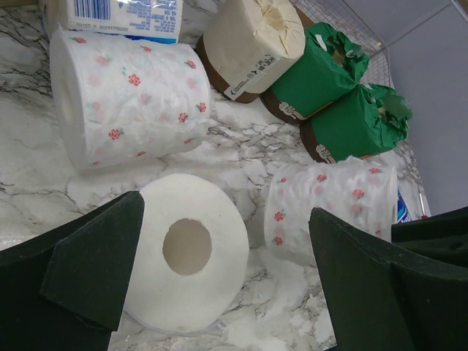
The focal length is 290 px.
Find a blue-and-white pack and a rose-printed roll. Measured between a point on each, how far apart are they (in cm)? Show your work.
Blue-and-white pack: pixel (150, 20), depth ≈ 27.5 cm
Rose-printed roll: pixel (132, 99), depth ≈ 22.6 cm
Gap across the image ≈ 9.1 cm
Depth gap = 27.5 - 22.6 = 4.9 cm
Distance = √(gap across the image² + depth gap²) = √(9.1² + 4.9²) = 10.3 cm
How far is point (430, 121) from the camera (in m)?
0.761
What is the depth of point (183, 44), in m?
0.279
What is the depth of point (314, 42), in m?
0.396
